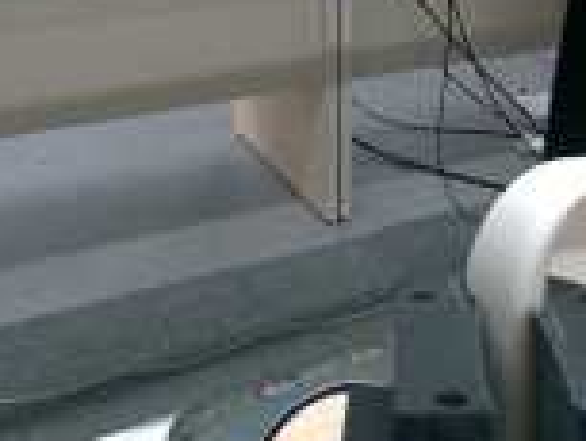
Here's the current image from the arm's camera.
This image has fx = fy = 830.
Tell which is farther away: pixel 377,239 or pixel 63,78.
pixel 377,239
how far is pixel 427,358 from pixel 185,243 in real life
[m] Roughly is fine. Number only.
1.8
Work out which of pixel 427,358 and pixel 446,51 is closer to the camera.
pixel 427,358
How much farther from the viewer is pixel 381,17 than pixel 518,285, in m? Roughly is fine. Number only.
1.6
